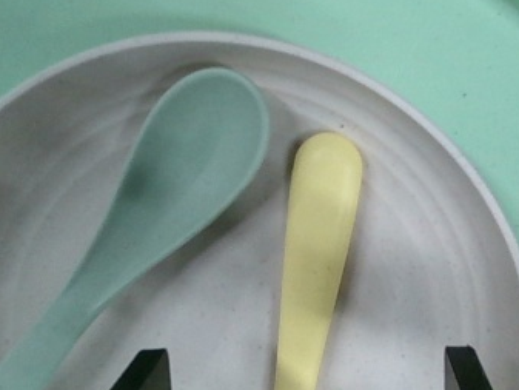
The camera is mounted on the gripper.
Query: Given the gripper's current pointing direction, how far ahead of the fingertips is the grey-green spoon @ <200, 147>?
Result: 24 millimetres
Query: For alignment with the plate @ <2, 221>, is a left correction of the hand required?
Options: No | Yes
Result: Yes
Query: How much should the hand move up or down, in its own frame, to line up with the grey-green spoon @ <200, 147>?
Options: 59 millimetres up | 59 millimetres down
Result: 59 millimetres up
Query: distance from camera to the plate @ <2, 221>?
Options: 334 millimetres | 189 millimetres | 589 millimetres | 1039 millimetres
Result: 189 millimetres
